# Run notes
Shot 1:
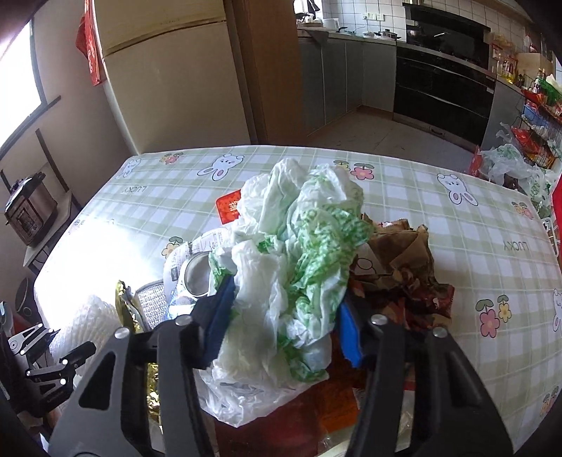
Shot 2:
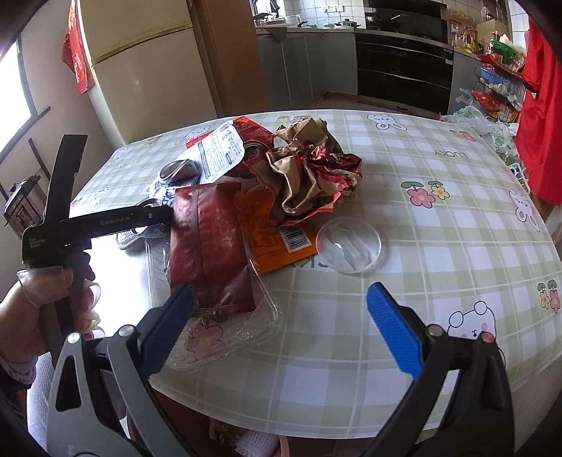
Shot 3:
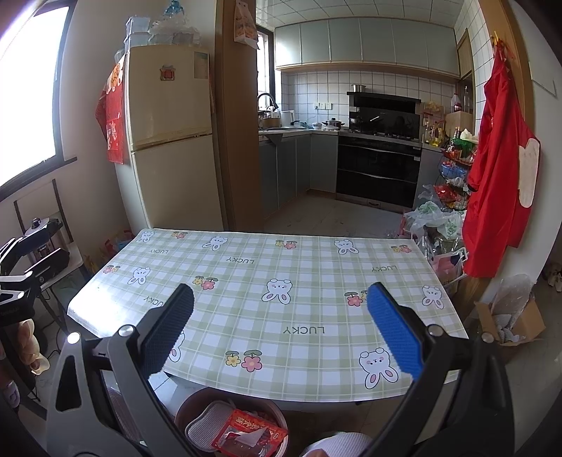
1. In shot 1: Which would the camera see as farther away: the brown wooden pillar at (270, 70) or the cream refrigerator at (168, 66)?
The brown wooden pillar is deeper.
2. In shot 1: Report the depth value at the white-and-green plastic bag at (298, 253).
Roughly 11.0 cm from the viewpoint.
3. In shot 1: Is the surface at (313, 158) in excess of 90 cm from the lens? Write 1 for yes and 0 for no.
0
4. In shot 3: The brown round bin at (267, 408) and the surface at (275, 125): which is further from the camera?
The surface at (275, 125) lies farther out.
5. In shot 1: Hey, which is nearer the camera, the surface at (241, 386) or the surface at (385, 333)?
Looks like the surface at (385, 333).
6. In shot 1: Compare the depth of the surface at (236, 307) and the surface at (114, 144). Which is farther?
The more distant is the surface at (114, 144).
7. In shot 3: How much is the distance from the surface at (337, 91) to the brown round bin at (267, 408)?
About 302.6 cm, straight-line.
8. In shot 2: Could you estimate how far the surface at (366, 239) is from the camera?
It's 21.3 cm away.
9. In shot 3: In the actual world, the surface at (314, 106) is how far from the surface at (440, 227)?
Close to 223.7 cm.
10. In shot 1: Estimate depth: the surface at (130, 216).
It's 36.2 cm away.
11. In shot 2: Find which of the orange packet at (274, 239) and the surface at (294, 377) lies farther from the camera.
The orange packet at (274, 239) lies farther out.
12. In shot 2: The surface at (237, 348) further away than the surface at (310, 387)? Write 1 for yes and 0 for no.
1
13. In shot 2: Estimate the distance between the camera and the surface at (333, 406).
It's 11.8 cm away.
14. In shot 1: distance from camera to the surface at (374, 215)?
28.7 cm.
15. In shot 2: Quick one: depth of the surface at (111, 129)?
It's roughly 64.4 cm from the lens.
